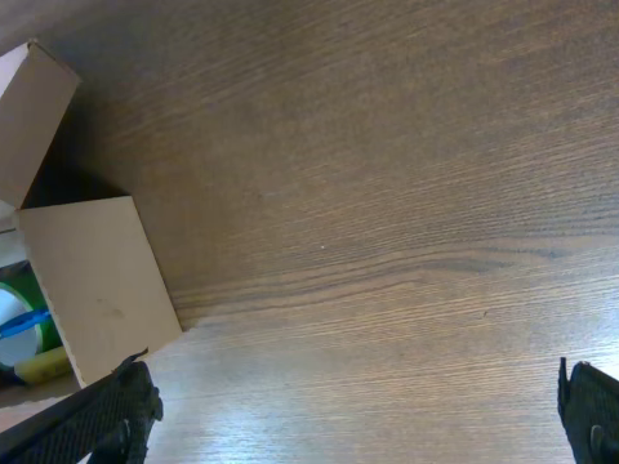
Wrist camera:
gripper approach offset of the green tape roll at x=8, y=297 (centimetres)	23.1
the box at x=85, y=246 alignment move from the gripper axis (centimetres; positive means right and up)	-21.0, -7.1
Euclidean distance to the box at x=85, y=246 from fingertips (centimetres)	30.3
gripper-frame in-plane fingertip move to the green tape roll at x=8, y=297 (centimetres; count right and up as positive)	-31.0, -13.2
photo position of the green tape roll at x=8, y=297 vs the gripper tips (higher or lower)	higher
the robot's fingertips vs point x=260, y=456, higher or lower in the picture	higher
